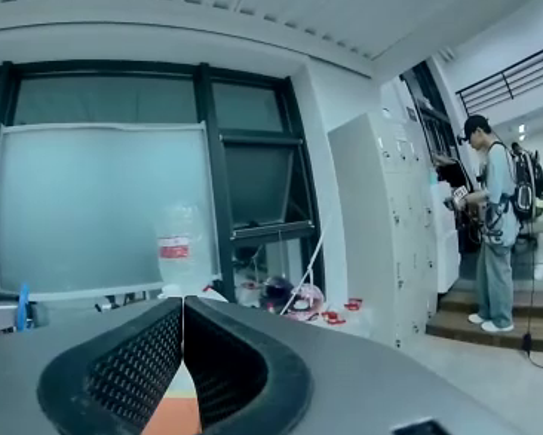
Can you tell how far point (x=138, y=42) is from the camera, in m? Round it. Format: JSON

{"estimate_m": 1.10}

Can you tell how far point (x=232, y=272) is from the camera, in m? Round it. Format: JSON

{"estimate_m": 1.60}

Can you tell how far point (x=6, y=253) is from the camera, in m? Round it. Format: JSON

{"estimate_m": 0.78}

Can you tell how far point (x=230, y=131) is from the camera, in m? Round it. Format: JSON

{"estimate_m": 1.65}

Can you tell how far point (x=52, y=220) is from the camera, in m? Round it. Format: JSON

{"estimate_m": 0.98}

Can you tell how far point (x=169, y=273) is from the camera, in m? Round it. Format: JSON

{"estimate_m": 0.96}

